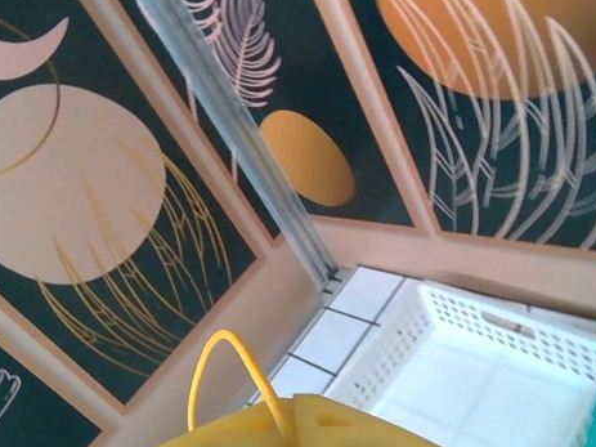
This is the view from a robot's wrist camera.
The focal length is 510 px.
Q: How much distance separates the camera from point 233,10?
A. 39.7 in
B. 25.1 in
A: B
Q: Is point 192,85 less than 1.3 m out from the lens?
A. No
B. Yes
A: B
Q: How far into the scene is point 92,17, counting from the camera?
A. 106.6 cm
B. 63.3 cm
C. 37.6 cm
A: B
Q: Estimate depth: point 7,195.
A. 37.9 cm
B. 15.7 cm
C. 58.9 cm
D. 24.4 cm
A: C
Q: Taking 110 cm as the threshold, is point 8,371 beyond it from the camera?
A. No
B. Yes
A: A
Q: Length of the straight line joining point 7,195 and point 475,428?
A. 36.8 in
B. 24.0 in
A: B
